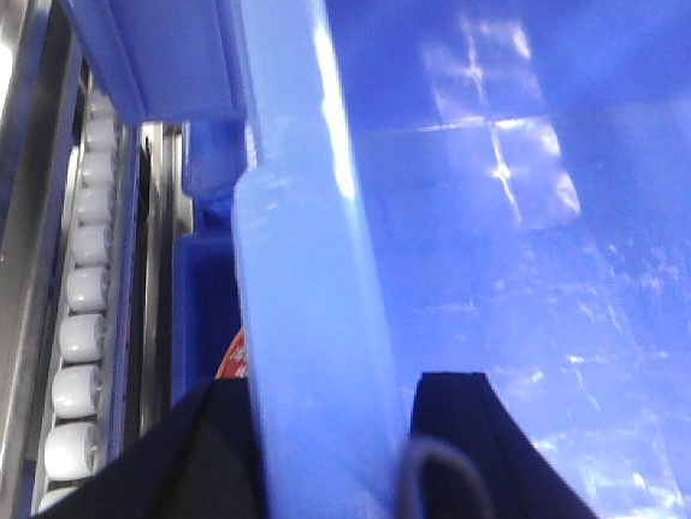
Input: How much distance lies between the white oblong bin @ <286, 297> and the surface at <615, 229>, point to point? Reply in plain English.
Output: I'd need a view that shows the white oblong bin, and this one doesn't.
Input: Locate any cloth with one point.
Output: This photo doesn't show any cloth.
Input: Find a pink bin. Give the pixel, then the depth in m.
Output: I don't see the pink bin anywhere in the frame.
